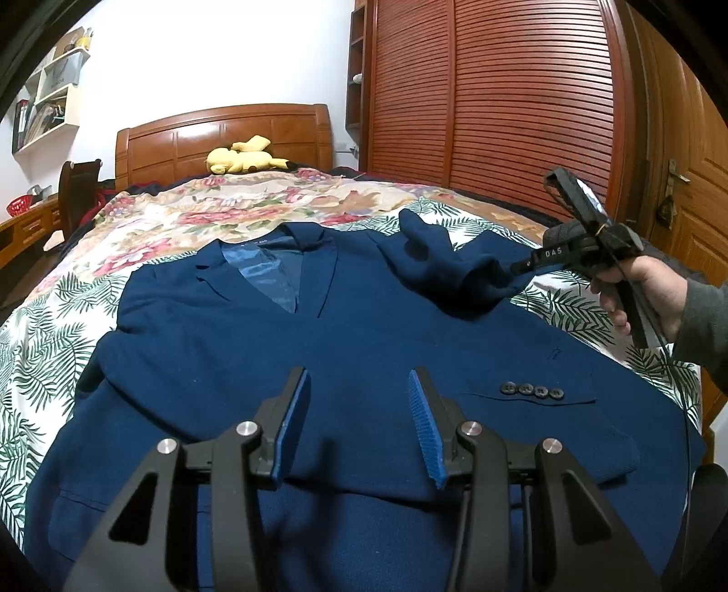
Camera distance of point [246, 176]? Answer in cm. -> I'd estimate 127.0 cm.
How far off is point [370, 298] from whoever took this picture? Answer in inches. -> Approximately 12.6 in.
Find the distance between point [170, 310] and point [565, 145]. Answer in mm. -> My estimate is 989 mm.
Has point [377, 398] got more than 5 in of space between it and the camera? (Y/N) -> Y
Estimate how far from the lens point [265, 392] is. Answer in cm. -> Point [265, 392] sits about 18.8 cm away.
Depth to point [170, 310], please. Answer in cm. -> About 24.9 cm.
